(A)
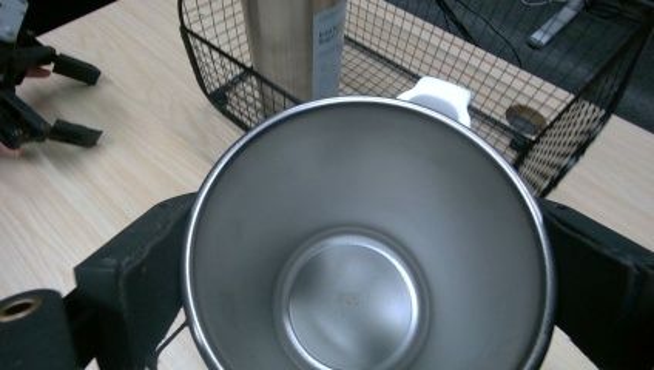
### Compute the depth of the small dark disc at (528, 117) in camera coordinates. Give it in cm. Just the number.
41.0

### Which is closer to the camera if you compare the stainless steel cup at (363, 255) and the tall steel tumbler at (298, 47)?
stainless steel cup

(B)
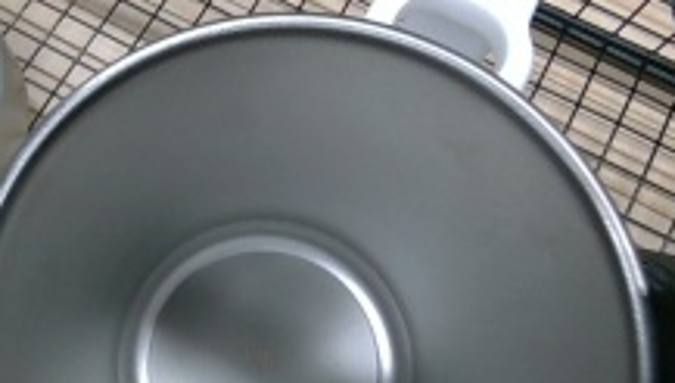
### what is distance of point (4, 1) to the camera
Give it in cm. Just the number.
21.1

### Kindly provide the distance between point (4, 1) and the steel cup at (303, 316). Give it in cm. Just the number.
16.8

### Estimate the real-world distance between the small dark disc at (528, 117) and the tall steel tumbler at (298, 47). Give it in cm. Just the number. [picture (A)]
30.7

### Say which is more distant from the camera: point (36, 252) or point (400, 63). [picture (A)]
point (400, 63)

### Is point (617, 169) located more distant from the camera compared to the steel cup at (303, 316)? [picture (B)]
yep

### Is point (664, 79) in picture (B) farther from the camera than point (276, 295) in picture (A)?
yep

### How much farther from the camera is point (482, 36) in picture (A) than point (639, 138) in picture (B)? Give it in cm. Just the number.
132.4

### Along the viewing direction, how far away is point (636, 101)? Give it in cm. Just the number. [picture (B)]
22.9

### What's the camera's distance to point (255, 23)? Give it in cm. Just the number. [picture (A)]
26.1

